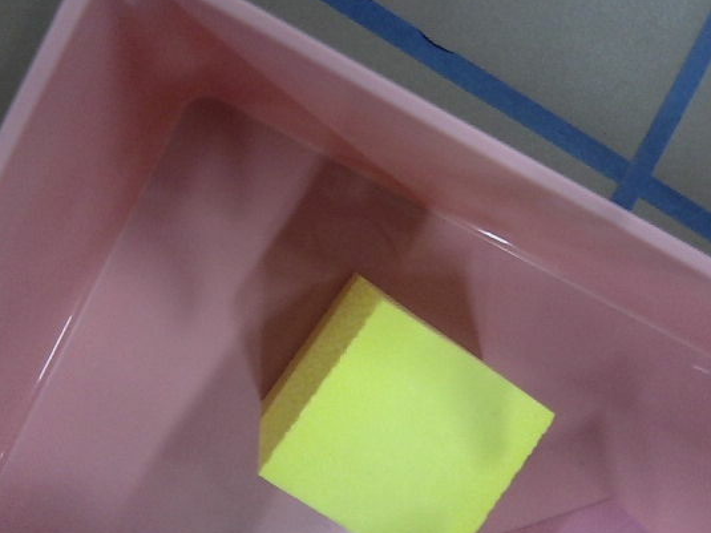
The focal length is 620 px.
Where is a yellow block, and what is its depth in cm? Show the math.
Pixel: (394, 432)
Endpoints: (333, 519), (455, 345)
Size in the image = √((455 − 333)² + (519 − 345)²) = 213 px
Real size ≈ 6.0 cm
Depth = focal length × real size / size in the image = 620 × 6.0 / 213 = 17.5 cm
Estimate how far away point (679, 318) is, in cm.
21.8
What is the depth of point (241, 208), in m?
0.226
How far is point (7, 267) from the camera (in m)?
0.151
